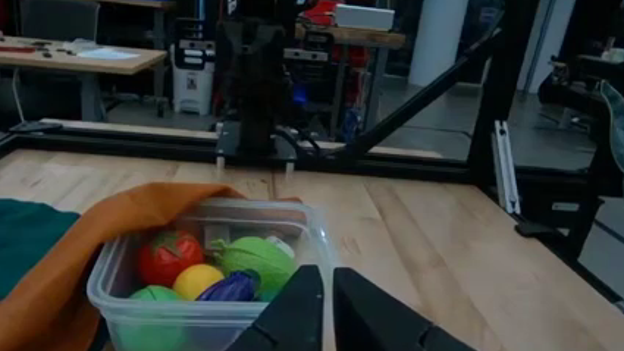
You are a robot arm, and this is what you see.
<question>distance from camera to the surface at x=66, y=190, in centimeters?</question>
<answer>about 57.9 centimetres</answer>
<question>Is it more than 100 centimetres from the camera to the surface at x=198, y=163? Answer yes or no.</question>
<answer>no</answer>
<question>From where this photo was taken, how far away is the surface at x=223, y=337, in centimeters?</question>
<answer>about 28.2 centimetres</answer>
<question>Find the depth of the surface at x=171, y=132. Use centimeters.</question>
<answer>about 84.1 centimetres</answer>
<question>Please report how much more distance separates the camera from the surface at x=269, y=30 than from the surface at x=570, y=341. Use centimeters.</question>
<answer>about 12.5 centimetres</answer>
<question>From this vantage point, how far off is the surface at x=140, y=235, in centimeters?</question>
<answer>about 38.6 centimetres</answer>
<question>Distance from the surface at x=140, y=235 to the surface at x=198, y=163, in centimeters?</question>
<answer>about 36.0 centimetres</answer>
